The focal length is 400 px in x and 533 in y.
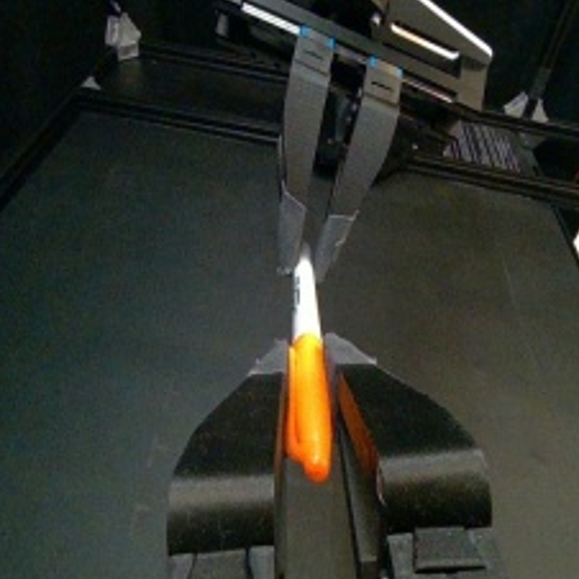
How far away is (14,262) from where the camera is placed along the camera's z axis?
440 millimetres

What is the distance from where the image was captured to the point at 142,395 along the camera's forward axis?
364mm

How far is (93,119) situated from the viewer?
2.014 feet

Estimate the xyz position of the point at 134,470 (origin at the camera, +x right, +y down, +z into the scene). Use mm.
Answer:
(-127, 111, 326)

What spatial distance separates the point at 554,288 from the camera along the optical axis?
1.619ft

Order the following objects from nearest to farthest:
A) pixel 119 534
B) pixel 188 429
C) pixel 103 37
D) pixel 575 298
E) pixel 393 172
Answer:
pixel 119 534 < pixel 188 429 < pixel 575 298 < pixel 393 172 < pixel 103 37

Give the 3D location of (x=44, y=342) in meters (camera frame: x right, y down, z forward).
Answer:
(-0.237, 0.038, 0.387)

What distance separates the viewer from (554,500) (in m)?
0.341

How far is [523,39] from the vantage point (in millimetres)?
666

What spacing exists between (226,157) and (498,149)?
1.508 ft

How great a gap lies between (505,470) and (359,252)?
238 millimetres

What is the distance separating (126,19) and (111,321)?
0.521 metres

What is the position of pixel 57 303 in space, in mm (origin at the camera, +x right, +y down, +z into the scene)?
(-240, 11, 414)

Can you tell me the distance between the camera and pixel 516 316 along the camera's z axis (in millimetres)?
460

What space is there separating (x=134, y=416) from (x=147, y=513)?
0.069m

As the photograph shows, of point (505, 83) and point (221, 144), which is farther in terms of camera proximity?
point (505, 83)

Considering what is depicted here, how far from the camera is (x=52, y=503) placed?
30.7 centimetres

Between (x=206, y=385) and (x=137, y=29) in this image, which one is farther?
(x=137, y=29)

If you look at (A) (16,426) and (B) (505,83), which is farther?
(B) (505,83)

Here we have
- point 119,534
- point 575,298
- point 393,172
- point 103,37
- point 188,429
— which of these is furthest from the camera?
point 103,37

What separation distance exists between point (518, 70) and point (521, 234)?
0.282 m

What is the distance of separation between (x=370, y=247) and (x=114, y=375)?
312mm

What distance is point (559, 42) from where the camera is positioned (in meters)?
0.648
